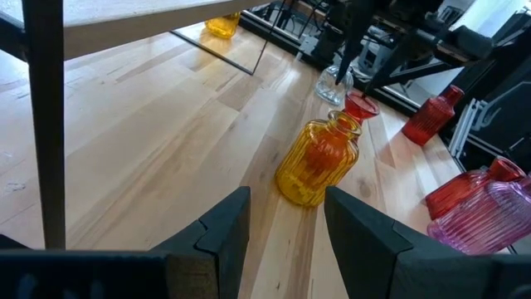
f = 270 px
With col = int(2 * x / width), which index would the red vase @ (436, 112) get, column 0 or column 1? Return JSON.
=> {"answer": "column 1"}
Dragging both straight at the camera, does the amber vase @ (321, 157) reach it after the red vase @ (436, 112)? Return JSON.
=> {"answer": "no"}
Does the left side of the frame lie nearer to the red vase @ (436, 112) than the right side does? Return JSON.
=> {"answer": "no"}
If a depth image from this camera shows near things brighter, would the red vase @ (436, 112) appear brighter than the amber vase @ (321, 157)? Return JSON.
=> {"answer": "no"}
